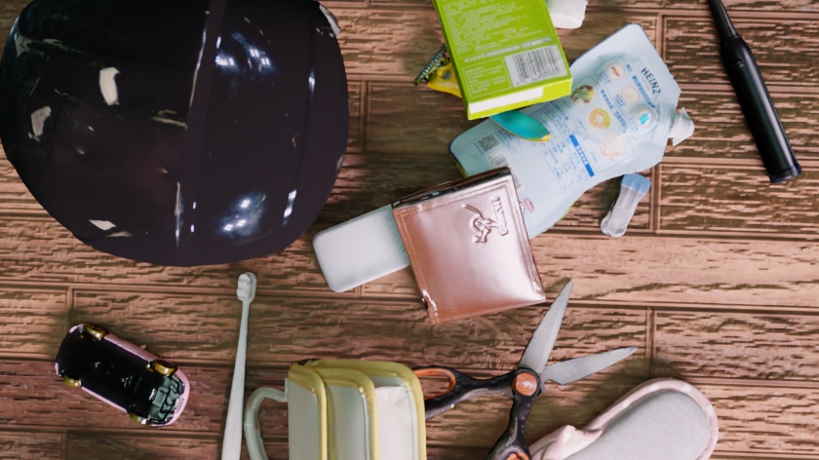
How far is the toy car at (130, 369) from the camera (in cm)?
75.8
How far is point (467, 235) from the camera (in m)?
0.709
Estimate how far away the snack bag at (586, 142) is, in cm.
74.3
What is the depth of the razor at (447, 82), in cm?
73.2
